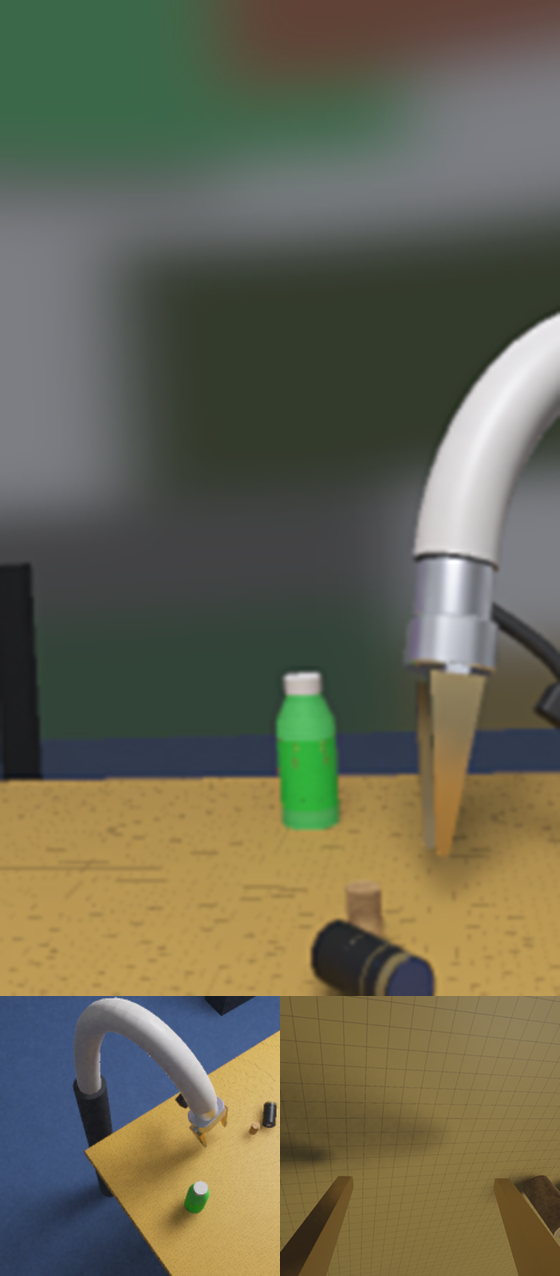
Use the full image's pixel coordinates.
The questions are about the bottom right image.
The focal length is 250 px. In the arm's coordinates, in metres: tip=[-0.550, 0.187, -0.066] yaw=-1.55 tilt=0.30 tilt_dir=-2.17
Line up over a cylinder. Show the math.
Cylinder: pixel (545, 1201)
Spot straight below the gripper: (413, 1148)
Error right in the picture ≈ 0.084 m
Error up in the picture ≈ -0.049 m
Picture right, in the arm's axes = (cos(yaw), sin(yaw)) = (cos(-1.55), sin(-1.55)) = (0.021, -1.000)
Picture up, in the arm's axes = (-sin(yaw), cos(yaw)) = (1.000, 0.021)
Move = error right × picture right + error up × picture up = 0.084 × (0.021, -1.000) + (-0.049) × (1.000, 0.021) = (-0.047, -0.085) m
Target = tip + move = (-0.550, 0.187) + (-0.047, -0.085) = (-0.597, 0.102) m
Length of the move = √((-0.047)² + (-0.085)²) = 0.097 m
Already lined up (within 0.02 m)? 0.097 ≥ 0.02, so no
